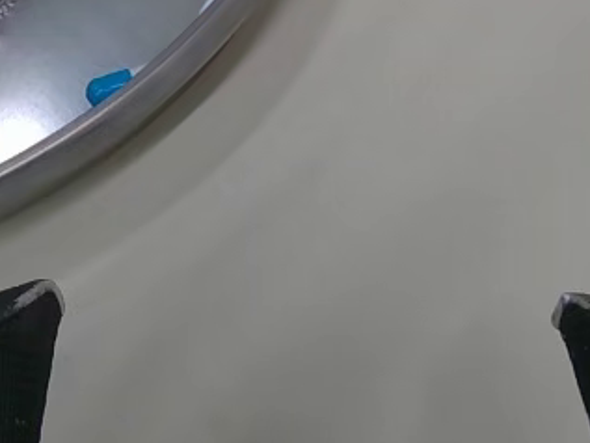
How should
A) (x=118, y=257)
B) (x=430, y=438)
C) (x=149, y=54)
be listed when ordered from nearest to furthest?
(x=430, y=438) → (x=118, y=257) → (x=149, y=54)

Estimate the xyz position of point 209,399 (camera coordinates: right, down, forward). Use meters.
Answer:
(-0.016, 0.034, 0.136)

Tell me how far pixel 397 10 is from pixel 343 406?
10.0 centimetres

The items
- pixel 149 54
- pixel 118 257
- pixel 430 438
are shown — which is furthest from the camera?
pixel 149 54

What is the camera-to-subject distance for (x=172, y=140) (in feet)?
0.540

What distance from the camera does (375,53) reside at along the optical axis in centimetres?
17.7

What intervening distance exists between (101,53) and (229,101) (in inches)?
1.34

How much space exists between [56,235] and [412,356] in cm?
7.8

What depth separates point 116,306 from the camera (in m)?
0.146

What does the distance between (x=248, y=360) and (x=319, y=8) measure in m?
0.091

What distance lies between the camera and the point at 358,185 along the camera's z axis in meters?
0.161

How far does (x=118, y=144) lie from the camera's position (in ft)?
0.535

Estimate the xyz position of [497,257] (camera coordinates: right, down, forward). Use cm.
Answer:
(4.2, 0.8, 15.3)

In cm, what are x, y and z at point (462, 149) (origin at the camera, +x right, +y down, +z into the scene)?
(3.7, -1.6, 16.6)

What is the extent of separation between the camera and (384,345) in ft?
0.468

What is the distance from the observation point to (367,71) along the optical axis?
17.4 cm

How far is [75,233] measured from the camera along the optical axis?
0.504ft

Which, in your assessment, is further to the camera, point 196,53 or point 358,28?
point 358,28

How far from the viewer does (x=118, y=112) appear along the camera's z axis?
14.3 cm

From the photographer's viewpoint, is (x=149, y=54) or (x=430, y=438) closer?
(x=430, y=438)

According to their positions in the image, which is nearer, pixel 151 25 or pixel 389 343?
pixel 389 343

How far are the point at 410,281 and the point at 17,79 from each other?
0.102 m

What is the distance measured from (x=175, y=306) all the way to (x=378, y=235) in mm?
45
